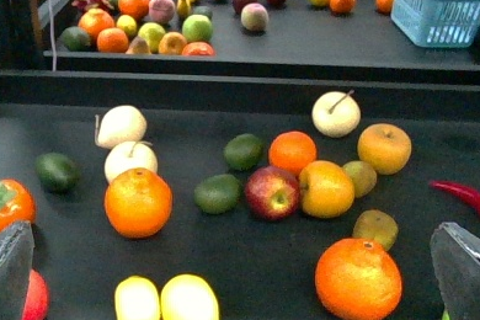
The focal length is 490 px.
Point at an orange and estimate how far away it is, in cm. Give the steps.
Pixel: (356, 275)
Edge pixels: (329, 311), (386, 253)
Size in pixels = √((386 - 329)² + (311 - 253)²) = 81 px
Real size ≈ 9.4 cm
Distance from the camera = focal length × real size / size in pixels = 490 × 9.4 / 81 = 56.9 cm
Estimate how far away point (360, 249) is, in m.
0.564
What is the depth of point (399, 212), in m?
0.744
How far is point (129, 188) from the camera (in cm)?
68.3
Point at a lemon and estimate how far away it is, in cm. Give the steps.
Pixel: (190, 303)
Edge pixels: (161, 312), (218, 312)
Size in pixels = 218 - 161 = 57 px
Real size ≈ 6.5 cm
Distance from the camera = focal length × real size / size in pixels = 490 × 6.5 / 57 = 55.9 cm
